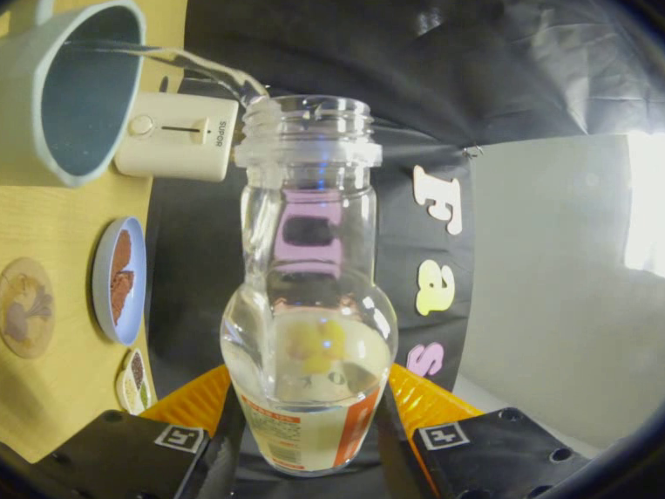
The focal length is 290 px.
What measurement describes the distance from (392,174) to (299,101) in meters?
1.133

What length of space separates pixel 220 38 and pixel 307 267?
0.826 meters

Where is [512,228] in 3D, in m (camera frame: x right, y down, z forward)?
(1.201, -0.156, 1.625)

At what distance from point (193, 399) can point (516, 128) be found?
1.519 meters

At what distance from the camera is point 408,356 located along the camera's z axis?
1090 mm

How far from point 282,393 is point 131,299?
44.6 cm

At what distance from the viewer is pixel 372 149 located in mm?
78

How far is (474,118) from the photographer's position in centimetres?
101.0

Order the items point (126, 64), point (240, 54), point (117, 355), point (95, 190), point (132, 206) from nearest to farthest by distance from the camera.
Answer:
point (126, 64) < point (95, 190) < point (117, 355) < point (132, 206) < point (240, 54)

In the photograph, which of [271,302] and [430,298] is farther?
[430,298]

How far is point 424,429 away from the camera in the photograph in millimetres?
72

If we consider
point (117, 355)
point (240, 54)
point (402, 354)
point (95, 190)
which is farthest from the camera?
point (402, 354)

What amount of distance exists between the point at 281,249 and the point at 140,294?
473mm

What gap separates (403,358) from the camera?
3.528 ft

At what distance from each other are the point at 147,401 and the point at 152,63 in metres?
0.705

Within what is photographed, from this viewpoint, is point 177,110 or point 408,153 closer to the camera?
point 177,110

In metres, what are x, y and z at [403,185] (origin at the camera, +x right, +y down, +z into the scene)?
(0.299, -0.306, 1.150)

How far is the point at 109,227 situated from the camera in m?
0.278

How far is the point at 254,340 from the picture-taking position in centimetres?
8.2

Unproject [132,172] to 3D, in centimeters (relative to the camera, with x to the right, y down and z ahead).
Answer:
(-27.0, -12.1, 30.8)

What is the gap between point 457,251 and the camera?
4.301ft

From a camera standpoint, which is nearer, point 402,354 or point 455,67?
point 455,67

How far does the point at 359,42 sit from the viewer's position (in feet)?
1.894
